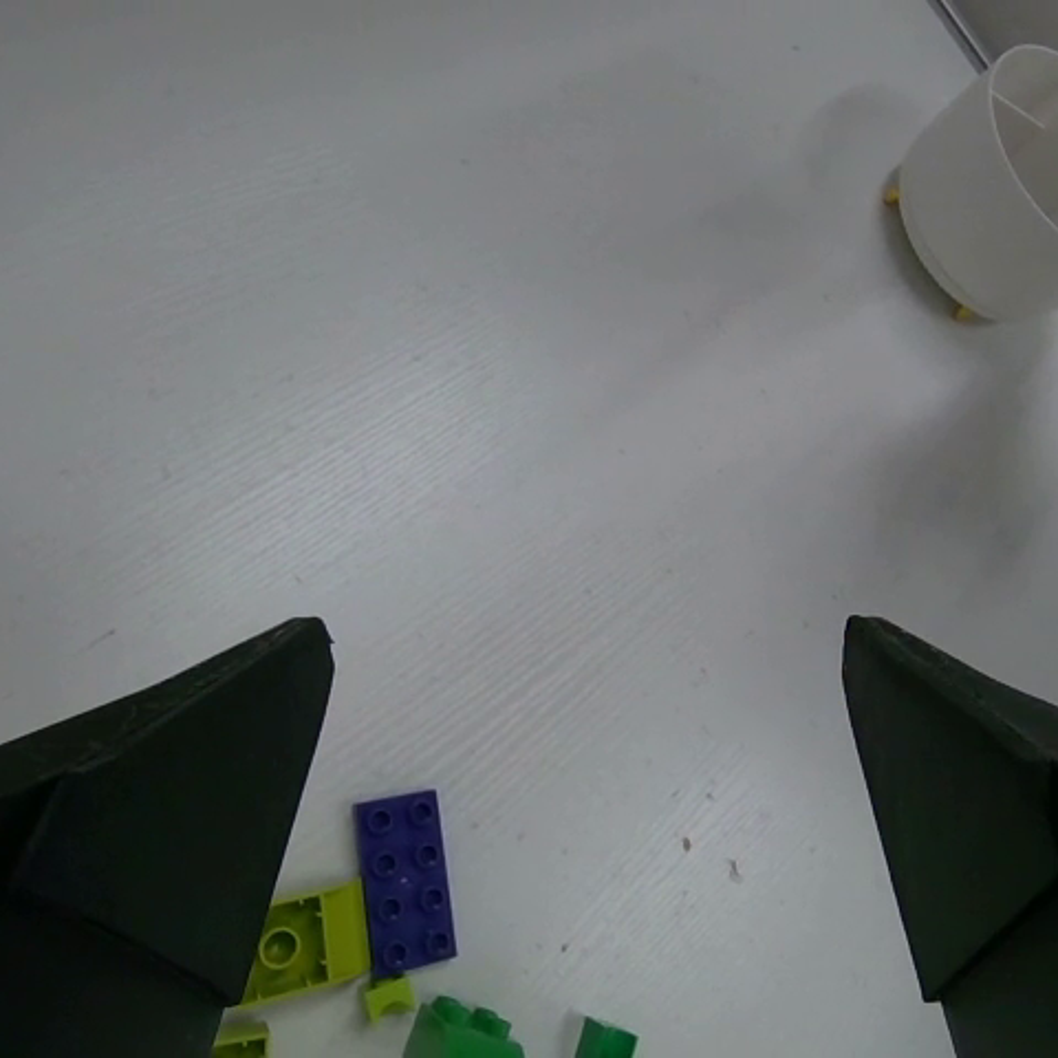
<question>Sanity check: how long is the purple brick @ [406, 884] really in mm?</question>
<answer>63 mm</answer>
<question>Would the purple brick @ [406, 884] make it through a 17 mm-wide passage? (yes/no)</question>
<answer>no</answer>
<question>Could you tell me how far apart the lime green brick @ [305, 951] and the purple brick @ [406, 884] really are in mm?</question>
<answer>41 mm</answer>
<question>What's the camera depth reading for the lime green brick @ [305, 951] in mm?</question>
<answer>297 mm</answer>
